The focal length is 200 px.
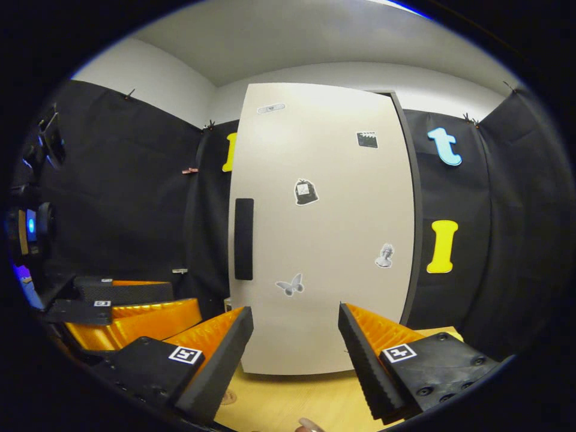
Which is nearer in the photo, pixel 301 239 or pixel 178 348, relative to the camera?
pixel 178 348

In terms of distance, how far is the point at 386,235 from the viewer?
0.328m

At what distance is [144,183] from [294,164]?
0.983 m

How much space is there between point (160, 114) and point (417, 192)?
1.461 metres

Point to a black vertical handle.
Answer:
[243, 239]

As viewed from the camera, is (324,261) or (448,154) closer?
(324,261)

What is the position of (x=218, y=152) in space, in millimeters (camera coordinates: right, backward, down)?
(-427, -1074, -447)

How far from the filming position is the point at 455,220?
2.350ft

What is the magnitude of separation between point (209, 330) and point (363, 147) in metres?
0.401

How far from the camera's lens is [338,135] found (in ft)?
1.145

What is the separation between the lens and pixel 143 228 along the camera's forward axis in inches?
32.80

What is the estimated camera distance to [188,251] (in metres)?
1.021

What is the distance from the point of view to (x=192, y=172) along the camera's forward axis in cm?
109.8

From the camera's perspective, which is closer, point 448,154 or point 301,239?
point 301,239

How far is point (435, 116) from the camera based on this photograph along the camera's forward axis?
789 millimetres

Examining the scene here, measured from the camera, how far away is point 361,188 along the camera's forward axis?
33.8 centimetres

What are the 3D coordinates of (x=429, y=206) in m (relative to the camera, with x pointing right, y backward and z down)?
(0.704, -0.771, -0.058)

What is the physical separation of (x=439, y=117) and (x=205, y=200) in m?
1.568
